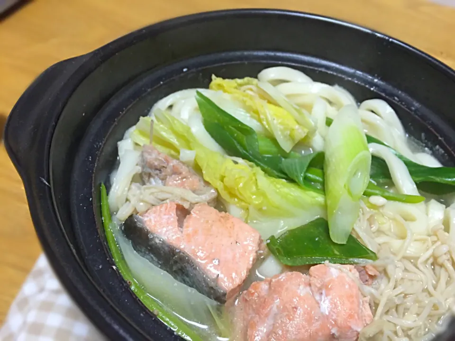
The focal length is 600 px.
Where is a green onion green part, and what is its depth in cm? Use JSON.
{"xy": [317, 246], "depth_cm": 28.1}
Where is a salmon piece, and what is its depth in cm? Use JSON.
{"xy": [196, 246], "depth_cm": 27.5}
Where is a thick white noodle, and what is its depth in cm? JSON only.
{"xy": [283, 75], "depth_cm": 35.5}
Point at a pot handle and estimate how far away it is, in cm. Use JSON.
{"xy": [34, 112], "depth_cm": 27.9}
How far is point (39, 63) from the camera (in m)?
0.42
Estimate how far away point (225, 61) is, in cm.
35.6
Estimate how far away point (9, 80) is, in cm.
40.5
